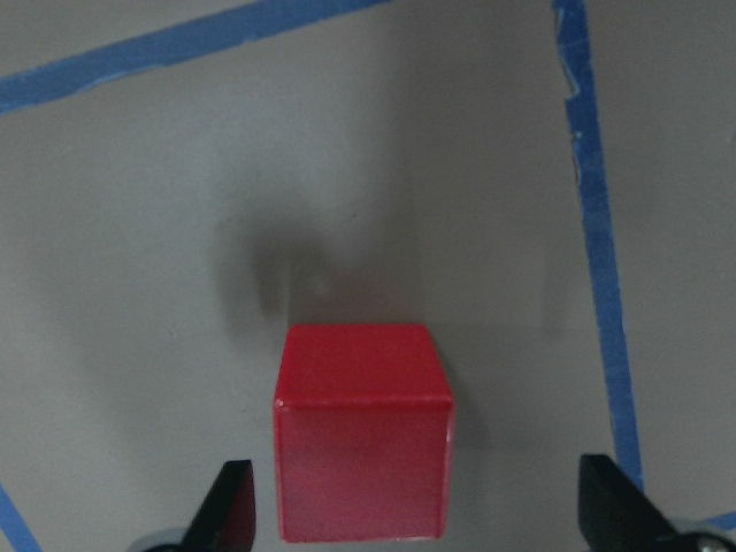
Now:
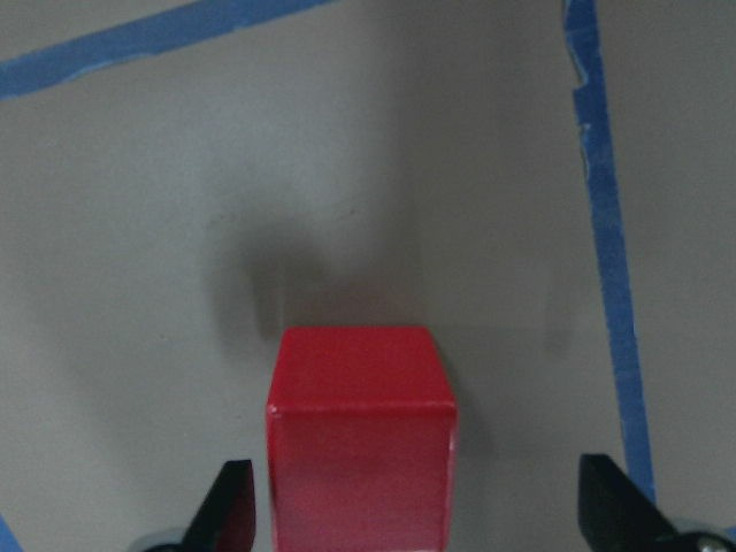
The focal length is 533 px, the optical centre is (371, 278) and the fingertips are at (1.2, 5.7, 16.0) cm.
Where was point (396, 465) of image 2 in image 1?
[396, 456]
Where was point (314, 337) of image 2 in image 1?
[318, 335]
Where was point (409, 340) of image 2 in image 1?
[409, 338]
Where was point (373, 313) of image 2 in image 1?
[373, 311]
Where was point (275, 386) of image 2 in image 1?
[281, 382]
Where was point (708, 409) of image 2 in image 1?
[694, 404]
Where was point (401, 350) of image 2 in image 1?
[401, 347]
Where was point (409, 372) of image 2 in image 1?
[409, 368]
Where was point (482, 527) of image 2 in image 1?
[477, 516]
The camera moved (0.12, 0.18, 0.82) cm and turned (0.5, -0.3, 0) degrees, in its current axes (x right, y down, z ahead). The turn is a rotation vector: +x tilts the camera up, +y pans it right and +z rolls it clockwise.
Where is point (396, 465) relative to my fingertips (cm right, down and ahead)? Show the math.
Same point in image 1: (396, 456)
Lens distortion: small
Corrected for the turn = (396, 456) rotated by (-0.5, 0.3, 0) degrees = (399, 461)
Disparity in y = 461 − 465 = -4 px, too small to triangulate
Depth by eye ≈ 13.7 cm
Right of the camera = (x − centre x) × depth ÷ focal length = (396 − 371) × 13.7 ÷ 533 = 0.6 cm
Down from the camera = (y − centre y) × depth ÷ focal length = (465 − 278) × 13.7 ÷ 533 = 4.8 cm
Offset = (right, down, depth) − fingertips = (0.6, 4.8, 13.7) − (1.2, 5.7, 16.0) = (-0.6, -0.9, -2.3) cm
Between the fingers? maybe
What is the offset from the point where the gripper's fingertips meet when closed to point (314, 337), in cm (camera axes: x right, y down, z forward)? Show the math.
Same point in image 1: (318, 335)
Lens distortion: small
Corrected for the turn = (318, 335) rotated by (-0.5, 0.3, 0) degrees = (321, 340)
Disparity in x = 321 − 314 = 7 px, too small to triangulate
Depth by eye ≈ 17.1 cm
Right of the camera = (x − centre x) × depth ÷ focal length = (314 − 371) × 17.1 ÷ 533 = -1.8 cm
Down from the camera = (y − centre y) × depth ÷ focal length = (337 − 278) × 17.1 ÷ 533 = 1.9 cm
Offset = (right, down, depth) − fingertips = (-1.8, 1.9, 17.1) − (1.2, 5.7, 16.0) = (-3.0, -3.8, 1.1) cm
Between the fingers? no
